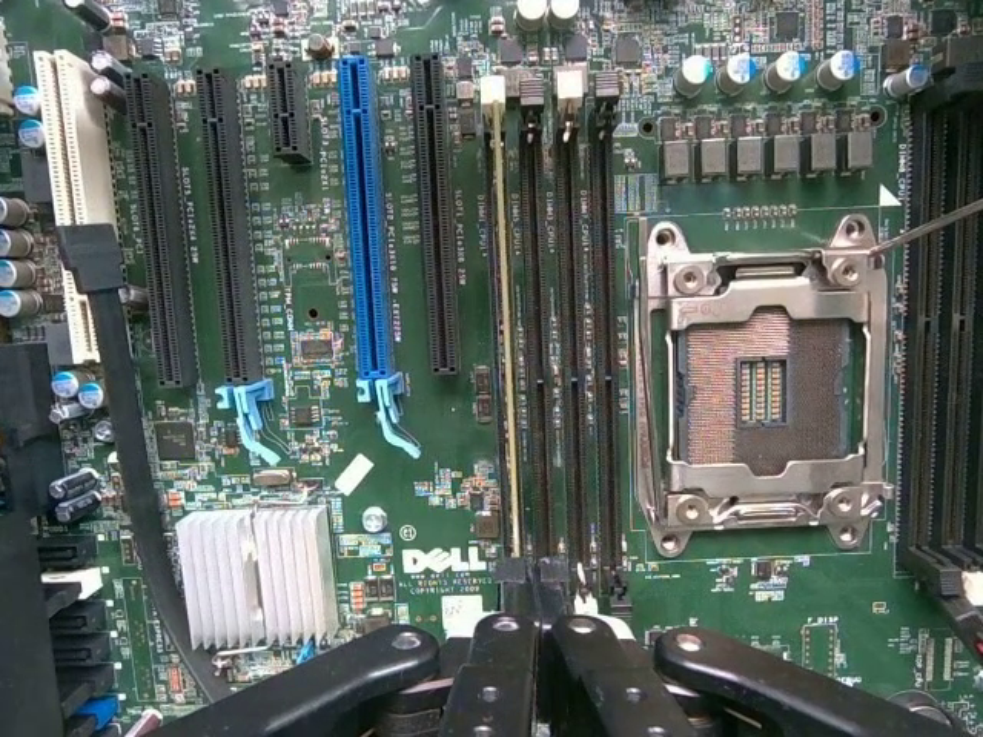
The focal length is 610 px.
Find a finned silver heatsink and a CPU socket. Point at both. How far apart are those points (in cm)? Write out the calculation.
Finned silver heatsink: pixel (257, 568), depth ≈ 18.7 cm
CPU socket: pixel (762, 346), depth ≈ 18.1 cm
Difference across the image ≈ 16.9 cm
Depth difference = 18.7 - 18.1 = 0.6 cm
Total distance = √(difference across the image² + depth difference²) = √(16.9² + 0.6²) = 16.9 cm
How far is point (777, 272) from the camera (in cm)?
17.7
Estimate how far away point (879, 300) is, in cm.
18.0
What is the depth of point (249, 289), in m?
0.182
